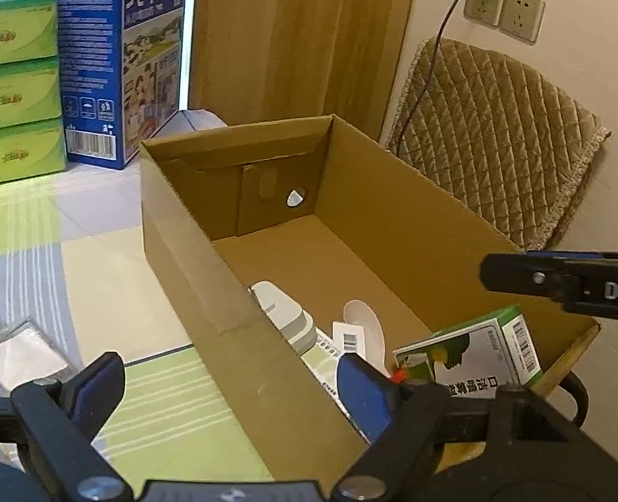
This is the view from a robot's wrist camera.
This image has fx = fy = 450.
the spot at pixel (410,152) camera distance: 90.2 centimetres
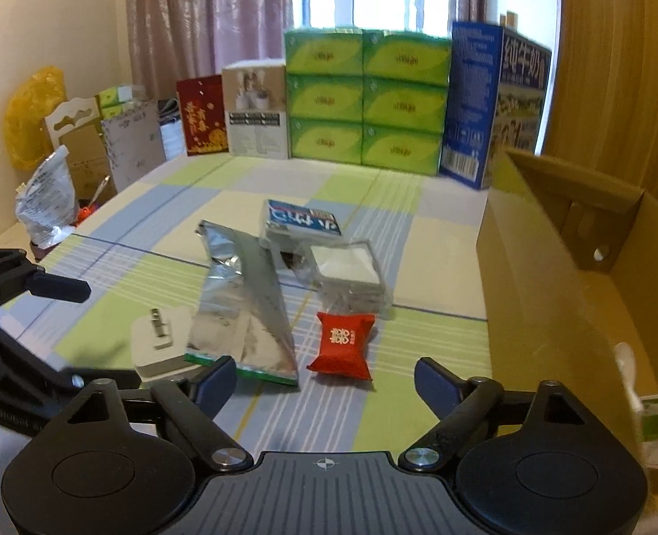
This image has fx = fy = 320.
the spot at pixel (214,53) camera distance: 127.9 centimetres
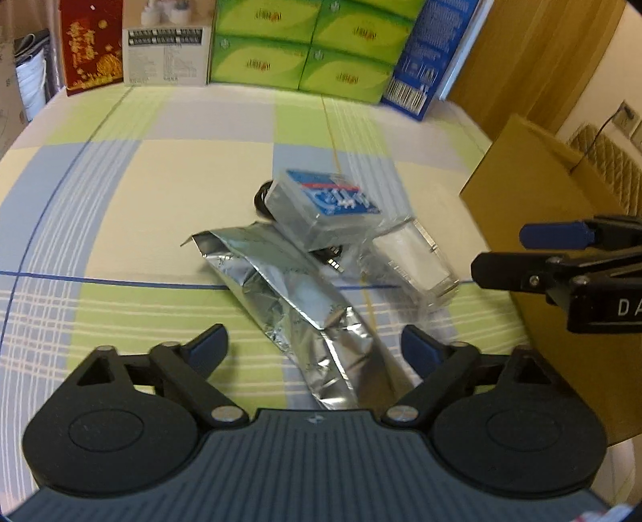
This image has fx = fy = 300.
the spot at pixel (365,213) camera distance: 21.9 centimetres
